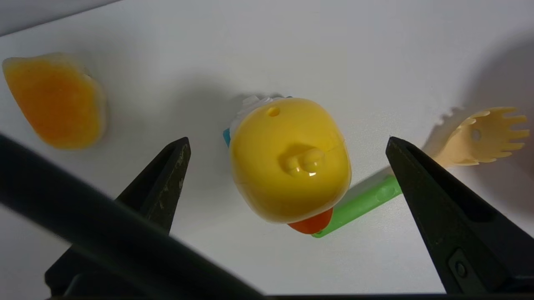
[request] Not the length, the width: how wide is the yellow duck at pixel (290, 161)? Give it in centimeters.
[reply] I'd put it at 4.8cm.
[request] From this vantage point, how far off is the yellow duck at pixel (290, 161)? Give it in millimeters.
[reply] Estimated at 87mm.
